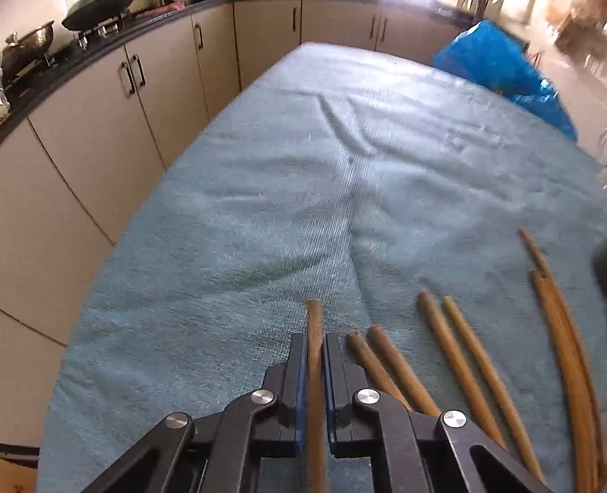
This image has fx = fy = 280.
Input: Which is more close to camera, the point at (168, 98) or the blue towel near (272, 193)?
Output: the blue towel near (272, 193)
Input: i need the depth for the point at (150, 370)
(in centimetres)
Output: approx. 11.6 centimetres
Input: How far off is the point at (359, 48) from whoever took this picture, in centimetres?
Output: approx. 108.0 centimetres
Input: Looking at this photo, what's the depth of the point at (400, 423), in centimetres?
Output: approx. 6.1 centimetres
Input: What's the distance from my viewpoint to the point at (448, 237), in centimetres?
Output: approx. 17.0 centimetres
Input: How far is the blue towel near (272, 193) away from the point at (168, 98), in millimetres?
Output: approx. 1030 millimetres
